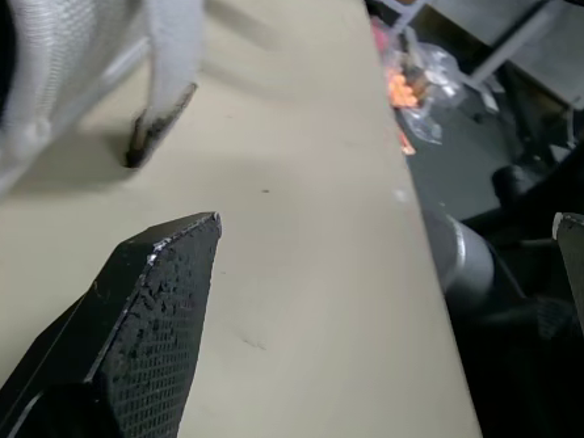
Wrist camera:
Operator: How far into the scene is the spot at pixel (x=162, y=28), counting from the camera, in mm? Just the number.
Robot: 110
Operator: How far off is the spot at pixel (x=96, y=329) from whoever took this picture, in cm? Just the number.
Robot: 6.4
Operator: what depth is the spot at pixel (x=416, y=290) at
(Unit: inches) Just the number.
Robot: 6.9
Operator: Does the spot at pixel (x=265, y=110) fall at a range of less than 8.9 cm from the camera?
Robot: no
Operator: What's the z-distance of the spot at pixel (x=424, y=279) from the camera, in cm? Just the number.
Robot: 18.0
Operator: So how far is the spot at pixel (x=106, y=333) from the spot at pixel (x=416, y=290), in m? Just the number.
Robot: 0.129
